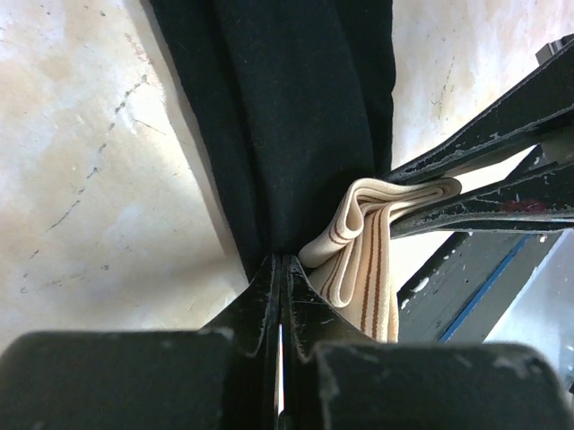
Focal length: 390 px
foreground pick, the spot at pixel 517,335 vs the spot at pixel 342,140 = The spot at pixel 342,140.
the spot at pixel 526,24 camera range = 24 centimeters.
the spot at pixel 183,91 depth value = 12 centimeters.
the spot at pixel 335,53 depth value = 14 centimeters.
